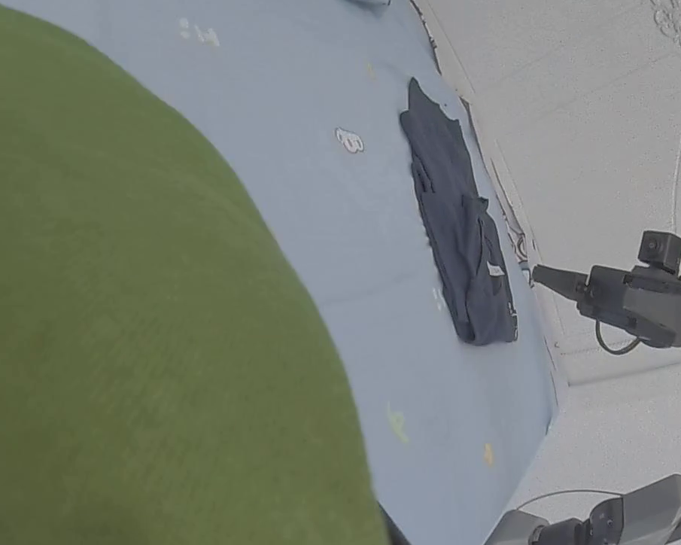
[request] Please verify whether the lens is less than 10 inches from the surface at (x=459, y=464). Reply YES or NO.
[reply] NO
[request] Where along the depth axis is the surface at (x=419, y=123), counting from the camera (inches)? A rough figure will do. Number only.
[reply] 25
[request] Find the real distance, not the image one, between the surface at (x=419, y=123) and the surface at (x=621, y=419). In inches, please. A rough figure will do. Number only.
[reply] 30
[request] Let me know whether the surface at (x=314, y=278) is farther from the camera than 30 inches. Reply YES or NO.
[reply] NO
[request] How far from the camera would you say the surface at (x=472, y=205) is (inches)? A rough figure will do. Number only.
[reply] 25
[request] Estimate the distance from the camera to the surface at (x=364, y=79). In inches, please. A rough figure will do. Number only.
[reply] 23
